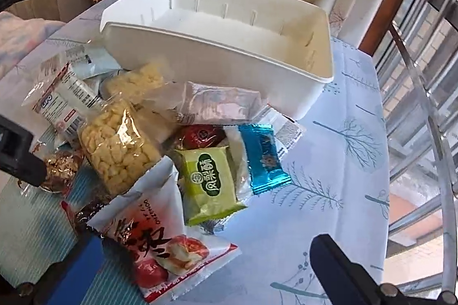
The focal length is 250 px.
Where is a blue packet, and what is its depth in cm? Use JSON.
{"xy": [263, 159], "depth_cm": 22.0}
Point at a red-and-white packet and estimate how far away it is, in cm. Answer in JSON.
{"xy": [159, 237], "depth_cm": 18.6}
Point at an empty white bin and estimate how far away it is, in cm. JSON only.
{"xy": [225, 31], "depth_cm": 44.1}
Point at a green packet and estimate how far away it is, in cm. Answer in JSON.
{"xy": [212, 183], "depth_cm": 20.4}
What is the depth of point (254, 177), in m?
0.212
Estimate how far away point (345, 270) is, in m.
0.076
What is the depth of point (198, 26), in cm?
44.1
